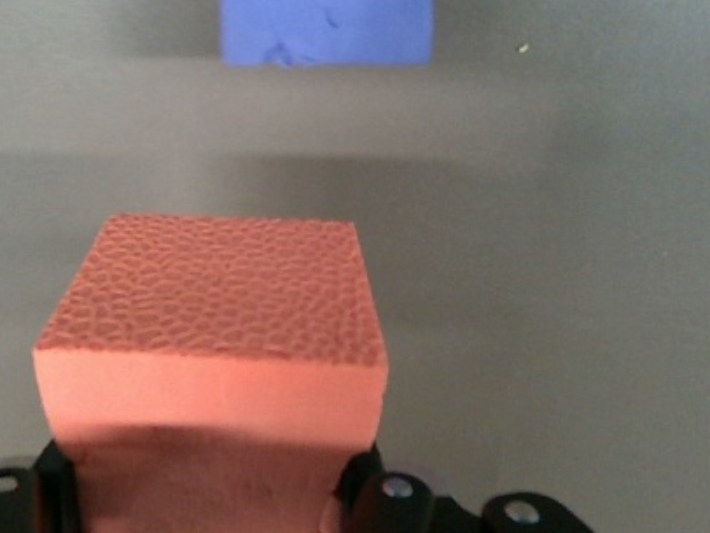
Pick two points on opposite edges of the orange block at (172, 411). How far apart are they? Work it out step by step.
True size: about 5.9 cm
Opposite edges: (46, 411), (380, 411)
Size in pixels = 380 - 46 = 334 px
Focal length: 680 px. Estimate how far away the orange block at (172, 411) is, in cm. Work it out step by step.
Depth = focal length * true size / size in pixels = 680 * 5.9 / 334 = 12.0 cm
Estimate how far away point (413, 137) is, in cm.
26.4
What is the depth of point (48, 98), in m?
0.255
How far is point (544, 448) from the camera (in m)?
0.310
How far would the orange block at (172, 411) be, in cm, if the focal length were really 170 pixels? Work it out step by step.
Depth = focal length * true size / size in pixels = 170 * 5.9 / 334 = 3.0 cm
